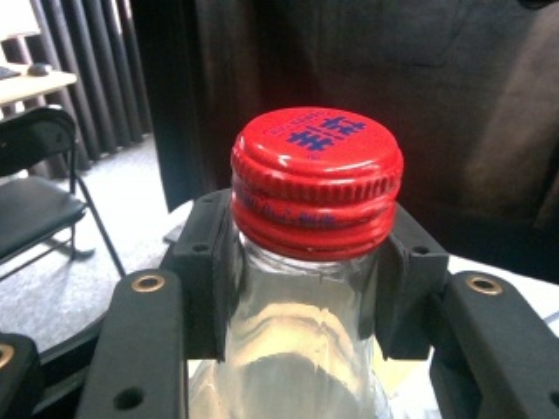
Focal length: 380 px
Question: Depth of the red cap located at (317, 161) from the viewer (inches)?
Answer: 2.8 inches.

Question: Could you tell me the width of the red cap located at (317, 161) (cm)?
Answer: 3.3 centimetres.

